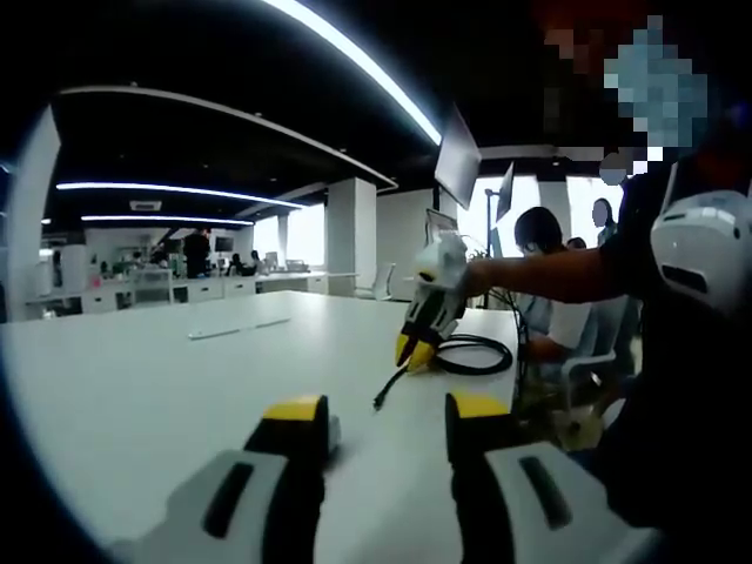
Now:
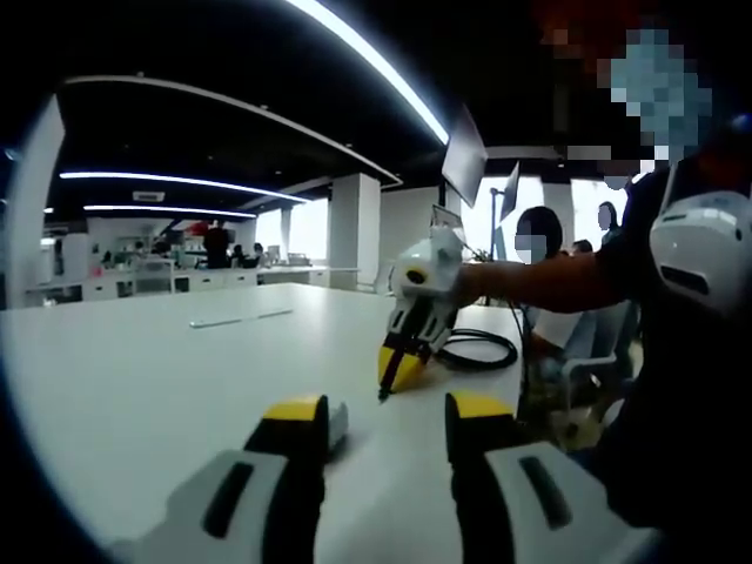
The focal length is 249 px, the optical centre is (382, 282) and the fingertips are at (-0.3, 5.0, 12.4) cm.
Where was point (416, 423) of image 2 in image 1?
[415, 425]
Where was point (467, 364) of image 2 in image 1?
[461, 370]
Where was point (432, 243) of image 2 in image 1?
[439, 247]
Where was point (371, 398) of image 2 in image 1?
[367, 405]
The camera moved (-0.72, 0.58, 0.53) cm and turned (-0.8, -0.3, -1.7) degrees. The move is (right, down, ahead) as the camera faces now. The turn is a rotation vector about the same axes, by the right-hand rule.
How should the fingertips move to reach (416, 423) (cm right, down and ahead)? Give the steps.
Match in image 1: (415, 425)
Lens distortion: too large to triangulate
Estimated depth ≈ 20.6 cm
Right of the camera ≈ 3.2 cm
Down from the camera ≈ 13.2 cm
From the fingertips = (right, down, depth) − fingertips = (3.2, 13.2, 20.6) − (-0.3, 5.0, 12.4) = (3.5, 8.2, 8.2) cm
Would closing now pinch that exact spot? no
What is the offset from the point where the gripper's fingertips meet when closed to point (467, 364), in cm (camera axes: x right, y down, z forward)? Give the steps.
Match in image 1: (461, 370)
Lens distortion: small
Without the rotation = (461, 370) rotated by (0.8, 0.3, 1.7) degrees = (459, 369)
Disparity in x = 459 − 467 = -8 px, too small to triangulate
Estimated depth ≈ 32.8 cm
Right of the camera ≈ 12.1 cm
Down from the camera ≈ 11.7 cm
From the fingertips = (right, down, depth) − fingertips = (12.1, 11.7, 32.8) − (-0.3, 5.0, 12.4) = (12.4, 6.7, 20.4) cm
Would closing now pinch that exact spot? no
